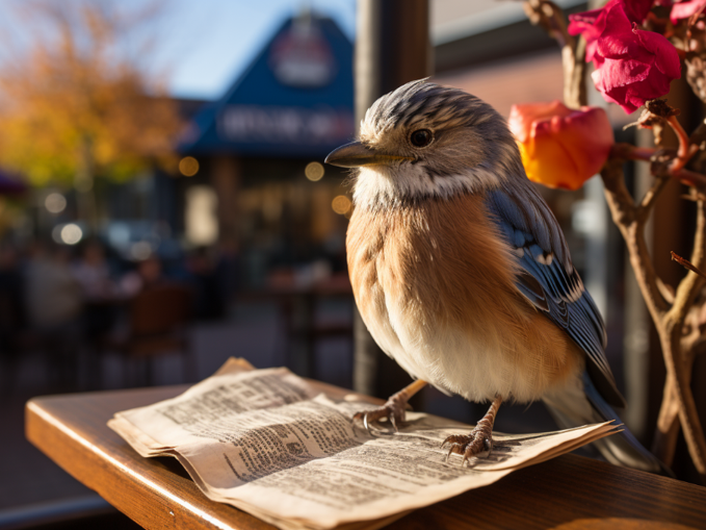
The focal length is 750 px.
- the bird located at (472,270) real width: 6.1 cm.
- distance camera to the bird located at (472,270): 20.0 cm.
